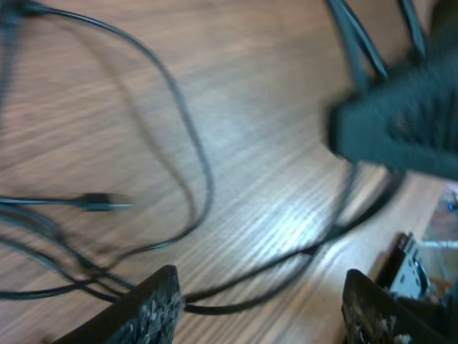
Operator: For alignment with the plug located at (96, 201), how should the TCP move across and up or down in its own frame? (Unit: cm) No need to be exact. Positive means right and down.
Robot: [-11, 4]
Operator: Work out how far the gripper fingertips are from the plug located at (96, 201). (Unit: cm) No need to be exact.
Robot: 16
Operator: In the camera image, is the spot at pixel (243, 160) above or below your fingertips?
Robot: above
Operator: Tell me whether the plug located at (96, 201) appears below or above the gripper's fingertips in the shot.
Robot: above
